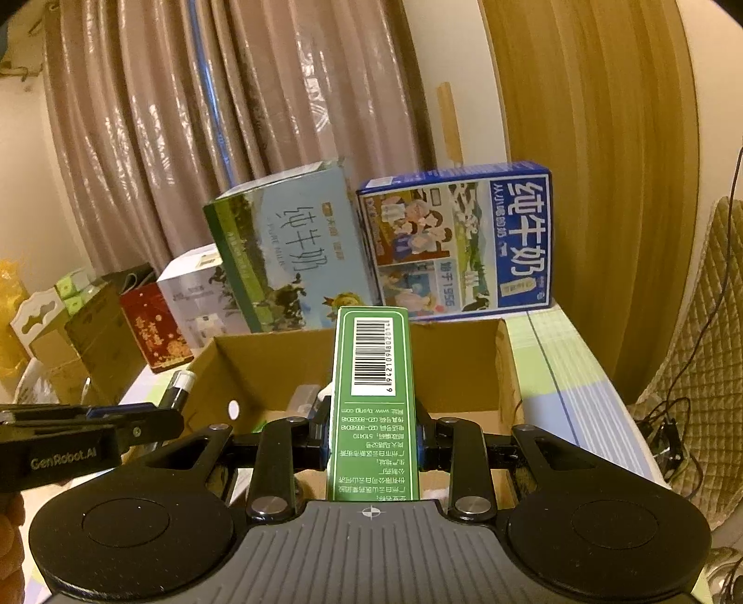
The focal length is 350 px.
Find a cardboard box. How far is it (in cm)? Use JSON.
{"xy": [287, 235], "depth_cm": 45.7}
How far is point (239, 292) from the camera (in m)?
0.505
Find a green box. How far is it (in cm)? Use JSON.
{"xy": [372, 464], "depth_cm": 9.3}
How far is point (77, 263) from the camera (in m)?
1.422
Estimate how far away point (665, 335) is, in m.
0.683
